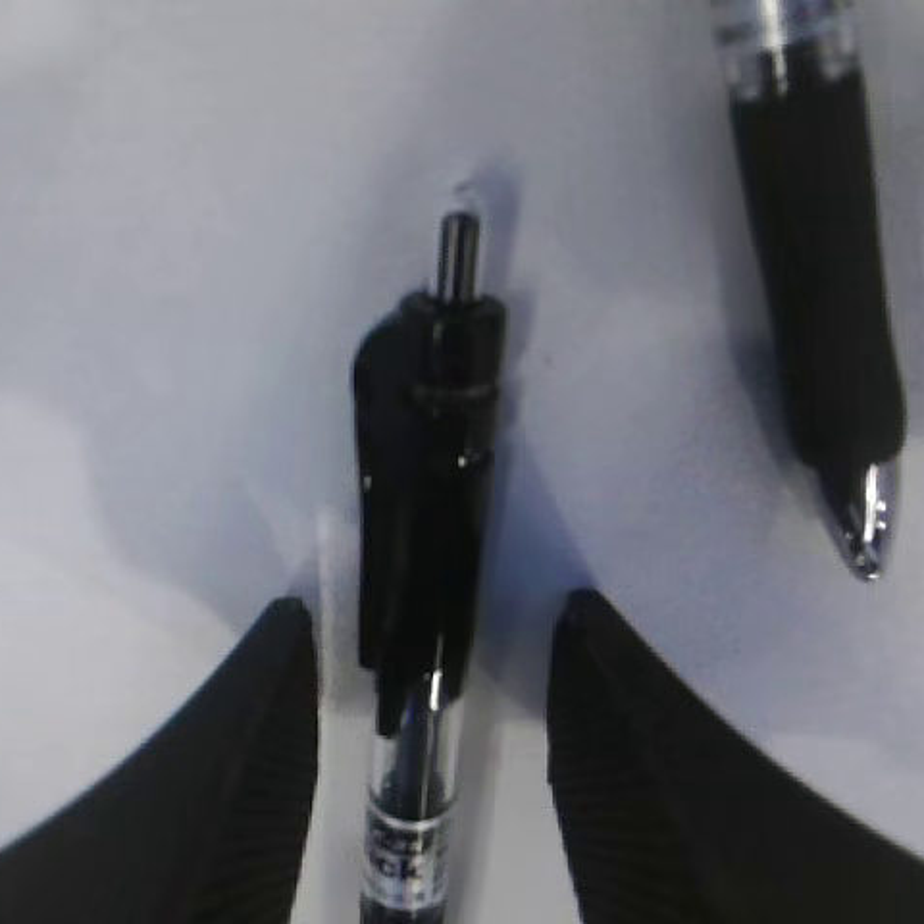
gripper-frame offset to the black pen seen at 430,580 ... right 0.000 meters, up 0.013 meters, back 0.009 meters
